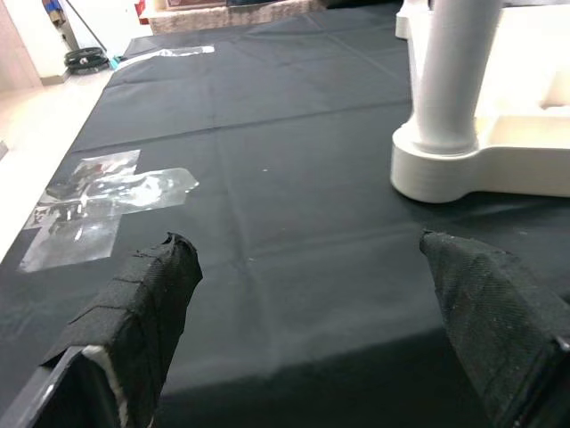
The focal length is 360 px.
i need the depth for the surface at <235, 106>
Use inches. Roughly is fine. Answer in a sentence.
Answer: Measured from the camera, the surface at <235, 106> is 16 inches away.
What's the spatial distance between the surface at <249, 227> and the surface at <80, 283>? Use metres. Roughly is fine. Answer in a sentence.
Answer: As the crow flies, the surface at <249, 227> to the surface at <80, 283> is 0.11 metres.
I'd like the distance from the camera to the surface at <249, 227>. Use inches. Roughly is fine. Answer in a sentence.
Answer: Measured from the camera, the surface at <249, 227> is 9 inches away.
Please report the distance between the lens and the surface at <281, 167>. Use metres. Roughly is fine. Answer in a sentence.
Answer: The surface at <281, 167> is at a depth of 0.30 metres.
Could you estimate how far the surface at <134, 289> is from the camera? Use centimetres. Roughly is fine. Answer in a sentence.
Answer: From the lens, the surface at <134, 289> is about 7 centimetres away.
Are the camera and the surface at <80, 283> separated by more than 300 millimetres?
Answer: no
